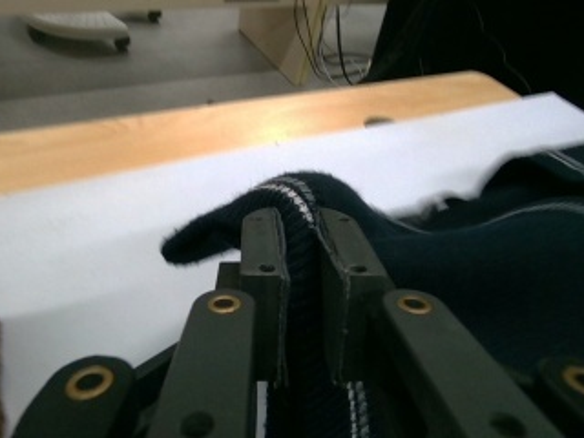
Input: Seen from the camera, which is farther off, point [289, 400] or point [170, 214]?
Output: point [170, 214]
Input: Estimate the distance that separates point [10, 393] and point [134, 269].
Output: ~8 cm
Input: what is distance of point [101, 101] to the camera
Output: ~135 cm
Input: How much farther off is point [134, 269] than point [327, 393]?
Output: ~14 cm
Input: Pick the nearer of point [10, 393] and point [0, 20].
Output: point [10, 393]
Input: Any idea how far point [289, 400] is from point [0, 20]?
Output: ~216 cm
